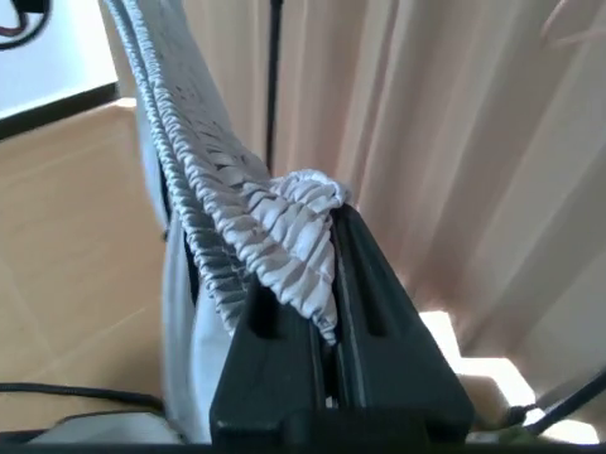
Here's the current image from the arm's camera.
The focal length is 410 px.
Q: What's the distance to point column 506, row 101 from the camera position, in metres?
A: around 0.671 m
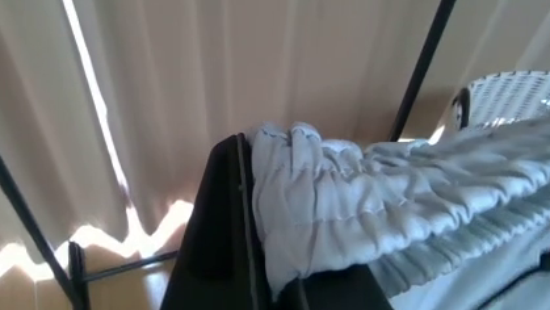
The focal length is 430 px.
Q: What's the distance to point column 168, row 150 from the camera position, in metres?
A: around 0.973 m
